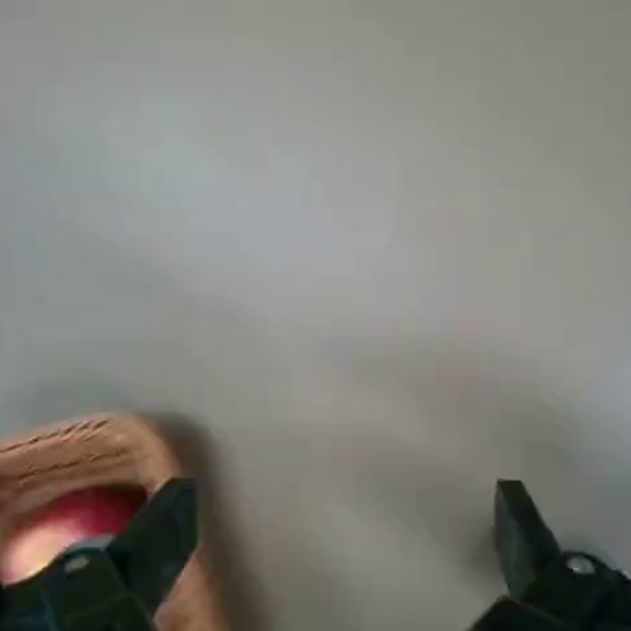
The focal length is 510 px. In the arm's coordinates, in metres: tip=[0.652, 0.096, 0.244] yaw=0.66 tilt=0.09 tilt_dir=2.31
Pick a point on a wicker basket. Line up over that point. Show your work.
Wicker basket: at (0, 479)
Spot straight below the gripper: (372, 375)
Offset right in the image ≈ -0.283 m
Offset up in the image ≈ -0.076 m
Image right, in the arm's axes = (cos(yaw), sin(yaw)) = (cos(0.66), sin(0.66)) = (0.790, 0.613)
Image up, in the arm's axes = (-sin(yaw), cos(yaw)) = (-0.613, 0.790)
Move = offset right × image right + offset up × image up = -0.283 × (0.790, 0.613) + (-0.076) × (-0.613, 0.790) = (-0.177, -0.234) m
New position = tip + move = (0.652, 0.096) + (-0.177, -0.234) = (0.475, -0.138) m
Distance to move = √((-0.177)² + (-0.234)²) = 0.293 m
Lined up before the move (within 0.02 m)? 0.293 ≥ 0.02, so no
